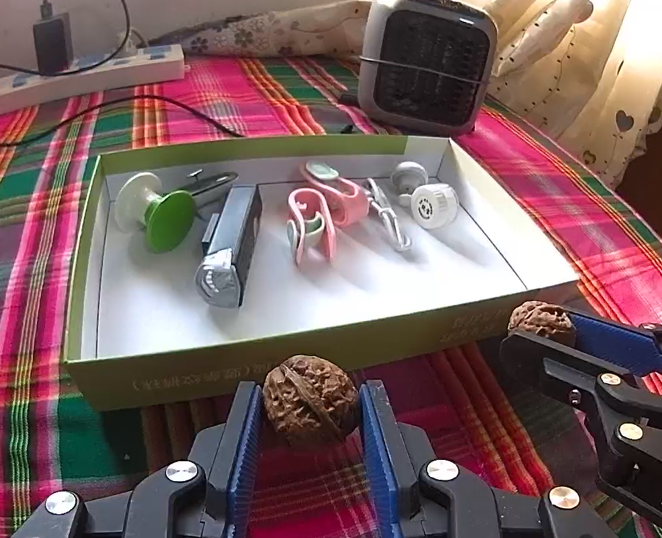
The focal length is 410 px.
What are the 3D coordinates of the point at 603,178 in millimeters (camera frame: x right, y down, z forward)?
(661, -226, 812)

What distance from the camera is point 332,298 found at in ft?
0.66

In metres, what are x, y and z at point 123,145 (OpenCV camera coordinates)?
(-0.160, -0.098, 0.279)

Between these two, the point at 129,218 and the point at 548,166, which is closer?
the point at 129,218

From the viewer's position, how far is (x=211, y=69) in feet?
1.43

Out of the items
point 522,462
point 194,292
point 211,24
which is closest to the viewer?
point 522,462

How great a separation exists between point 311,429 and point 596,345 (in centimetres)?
12.6

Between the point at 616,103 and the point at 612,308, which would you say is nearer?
the point at 612,308

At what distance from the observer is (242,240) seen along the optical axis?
181 mm

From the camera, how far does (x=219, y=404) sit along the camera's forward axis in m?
0.15

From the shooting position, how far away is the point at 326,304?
0.649 ft

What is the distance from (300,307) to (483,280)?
0.367 ft

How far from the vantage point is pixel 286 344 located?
140 millimetres

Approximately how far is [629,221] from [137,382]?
0.46 metres

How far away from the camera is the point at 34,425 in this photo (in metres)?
0.13

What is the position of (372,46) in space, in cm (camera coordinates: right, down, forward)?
(3.8, -19.5, 32.0)

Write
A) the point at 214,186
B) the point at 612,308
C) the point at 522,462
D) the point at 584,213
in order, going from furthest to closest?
the point at 584,213
the point at 612,308
the point at 214,186
the point at 522,462

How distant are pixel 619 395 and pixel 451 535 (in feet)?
0.24

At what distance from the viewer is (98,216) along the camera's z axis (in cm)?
19.1

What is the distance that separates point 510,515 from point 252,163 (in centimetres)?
22.8

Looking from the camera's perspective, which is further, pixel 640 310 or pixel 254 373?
pixel 640 310

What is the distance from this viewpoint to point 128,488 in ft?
0.39

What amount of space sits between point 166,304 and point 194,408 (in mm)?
55
